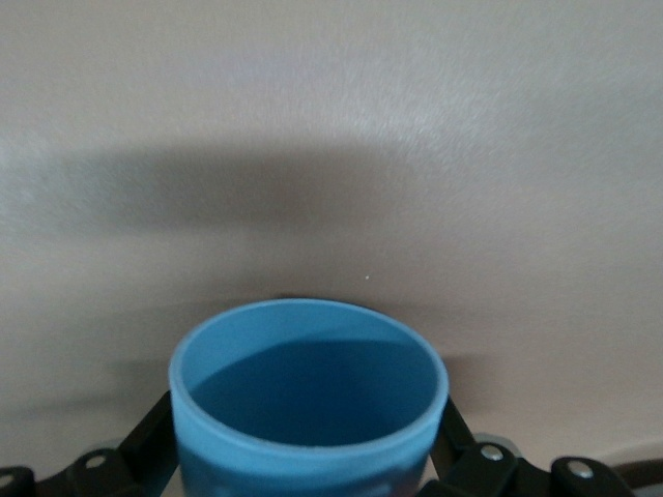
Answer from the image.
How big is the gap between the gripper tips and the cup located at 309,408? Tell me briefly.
roughly 0.3 inches
